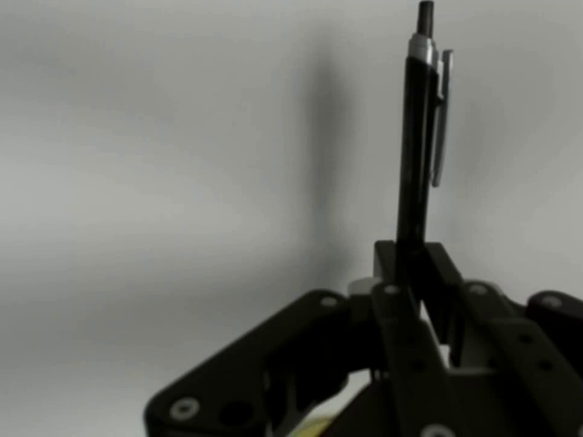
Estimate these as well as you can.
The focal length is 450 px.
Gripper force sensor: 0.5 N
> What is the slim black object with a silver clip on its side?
A pen.
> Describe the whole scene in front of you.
My black gripper is at the bottom of the view, with its jaws closed around a dark pen that points upwards. Behind it is a plain, pale grey surface with soft, blurry shadows. A small patch of yellow shows at the bottom edge.
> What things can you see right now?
I can see a black and silver pen, my black gripper, a pale grey surface with shadows on it, and a bit of something yellow at the bottom.
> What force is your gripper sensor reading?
0.5 N.
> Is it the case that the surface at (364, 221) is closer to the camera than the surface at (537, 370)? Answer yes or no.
no
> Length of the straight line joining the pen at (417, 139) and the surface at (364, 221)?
approximately 6.5 cm
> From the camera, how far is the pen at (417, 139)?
approximately 14.1 cm
